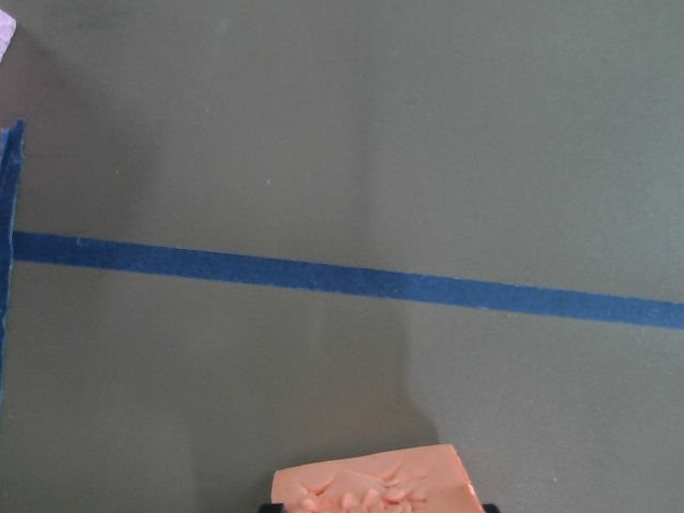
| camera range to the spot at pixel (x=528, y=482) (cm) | 18 |
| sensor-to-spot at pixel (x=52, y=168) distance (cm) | 17 |
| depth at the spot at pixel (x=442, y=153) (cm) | 18 |
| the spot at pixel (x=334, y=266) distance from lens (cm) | 18 |
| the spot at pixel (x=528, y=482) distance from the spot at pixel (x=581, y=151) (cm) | 12 |
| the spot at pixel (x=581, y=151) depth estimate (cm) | 18 |
